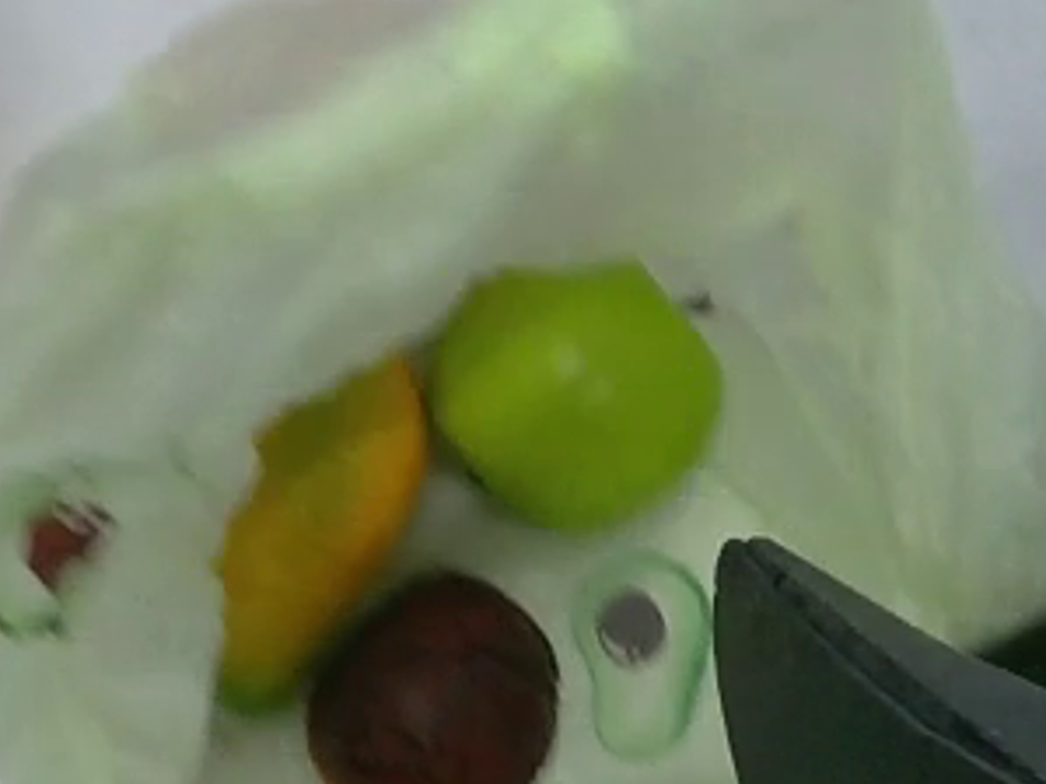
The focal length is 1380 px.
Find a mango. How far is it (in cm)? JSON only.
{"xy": [316, 519], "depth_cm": 34.7}
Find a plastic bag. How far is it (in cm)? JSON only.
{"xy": [813, 250], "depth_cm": 33.4}
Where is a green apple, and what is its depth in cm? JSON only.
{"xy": [578, 390], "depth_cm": 35.0}
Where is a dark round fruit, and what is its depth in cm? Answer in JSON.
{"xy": [432, 712], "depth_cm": 33.9}
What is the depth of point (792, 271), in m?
0.346
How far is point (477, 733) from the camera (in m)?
0.340
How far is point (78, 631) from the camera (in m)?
0.243
